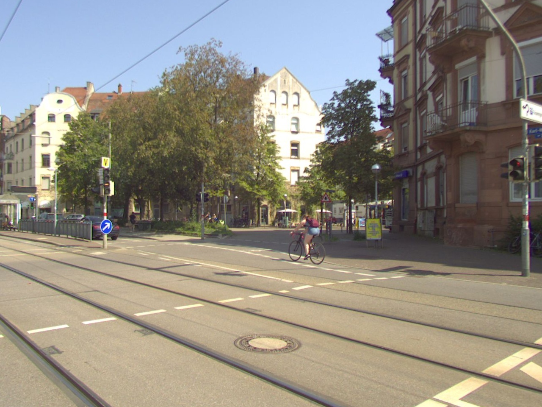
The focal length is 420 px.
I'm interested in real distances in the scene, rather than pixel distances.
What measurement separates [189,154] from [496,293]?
68.2 ft

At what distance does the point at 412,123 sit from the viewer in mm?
29167

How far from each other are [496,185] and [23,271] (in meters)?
16.7

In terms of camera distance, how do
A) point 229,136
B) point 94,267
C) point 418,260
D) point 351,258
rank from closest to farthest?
point 94,267 < point 418,260 < point 351,258 < point 229,136

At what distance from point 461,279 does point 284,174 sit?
152 ft

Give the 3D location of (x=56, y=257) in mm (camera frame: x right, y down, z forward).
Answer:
(-7630, 1891, 14291)

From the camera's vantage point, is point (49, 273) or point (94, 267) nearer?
point (49, 273)

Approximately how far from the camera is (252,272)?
10.9 meters

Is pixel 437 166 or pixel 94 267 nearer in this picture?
pixel 94 267

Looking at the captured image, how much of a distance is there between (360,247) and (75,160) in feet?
114

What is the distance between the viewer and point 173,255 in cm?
1547

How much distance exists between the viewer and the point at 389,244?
21.1 meters

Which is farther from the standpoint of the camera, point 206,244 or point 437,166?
point 437,166

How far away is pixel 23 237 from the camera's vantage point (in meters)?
25.1

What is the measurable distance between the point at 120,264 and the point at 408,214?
23.2 m

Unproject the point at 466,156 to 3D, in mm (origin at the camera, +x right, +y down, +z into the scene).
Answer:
(8094, -1927, 18738)

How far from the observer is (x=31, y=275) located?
989 centimetres

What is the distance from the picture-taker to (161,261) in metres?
13.4

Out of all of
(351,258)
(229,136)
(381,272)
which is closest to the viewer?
(381,272)

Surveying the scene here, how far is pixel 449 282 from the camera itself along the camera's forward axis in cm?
1046

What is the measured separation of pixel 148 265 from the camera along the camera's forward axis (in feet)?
40.2

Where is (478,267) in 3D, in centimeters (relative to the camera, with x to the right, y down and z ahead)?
(603, 182, 1316)

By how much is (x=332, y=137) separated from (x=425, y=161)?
7177 mm
